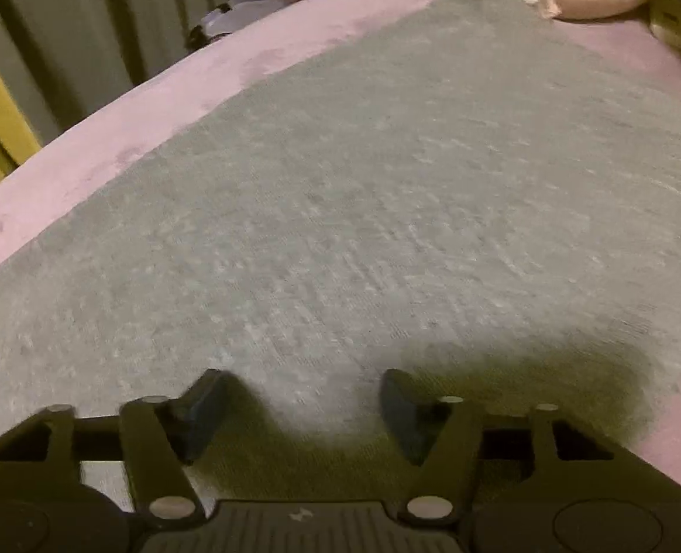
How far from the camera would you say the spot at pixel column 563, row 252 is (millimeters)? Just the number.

168

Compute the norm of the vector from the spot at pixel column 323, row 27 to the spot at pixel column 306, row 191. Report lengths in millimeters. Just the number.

207

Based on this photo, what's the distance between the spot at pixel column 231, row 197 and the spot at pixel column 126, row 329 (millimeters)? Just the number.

88

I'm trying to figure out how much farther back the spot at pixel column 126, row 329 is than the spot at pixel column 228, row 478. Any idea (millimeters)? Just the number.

46

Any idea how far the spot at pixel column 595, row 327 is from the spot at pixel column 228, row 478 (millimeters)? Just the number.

148

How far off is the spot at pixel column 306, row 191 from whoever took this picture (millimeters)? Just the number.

216

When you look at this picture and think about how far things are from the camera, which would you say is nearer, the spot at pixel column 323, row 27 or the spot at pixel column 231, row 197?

spot at pixel column 231, row 197

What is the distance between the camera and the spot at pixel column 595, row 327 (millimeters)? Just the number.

147

